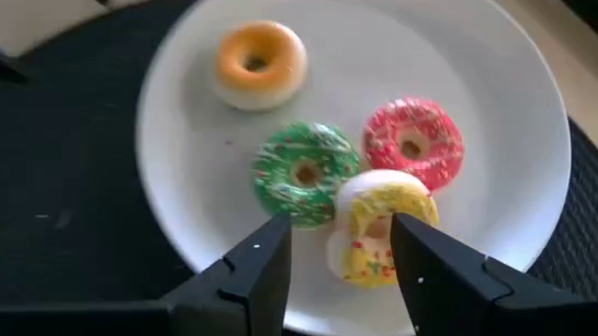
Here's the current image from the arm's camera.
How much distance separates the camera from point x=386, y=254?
14.0cm.
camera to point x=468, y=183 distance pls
16.3cm.
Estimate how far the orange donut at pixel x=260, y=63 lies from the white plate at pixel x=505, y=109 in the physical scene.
12.6cm.
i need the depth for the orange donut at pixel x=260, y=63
18.5cm.
